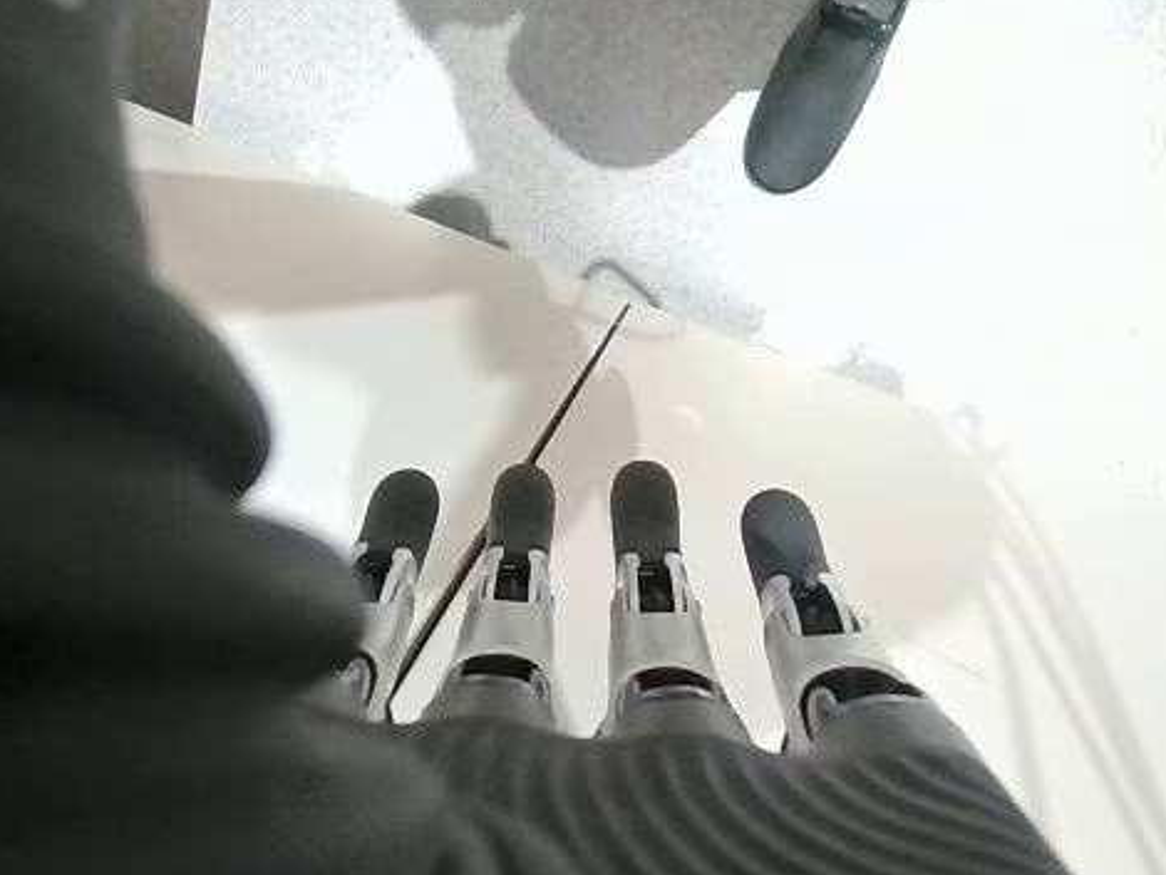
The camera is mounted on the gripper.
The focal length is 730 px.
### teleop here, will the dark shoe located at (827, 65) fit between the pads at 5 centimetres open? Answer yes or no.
No

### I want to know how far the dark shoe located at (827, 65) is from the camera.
47.9 centimetres

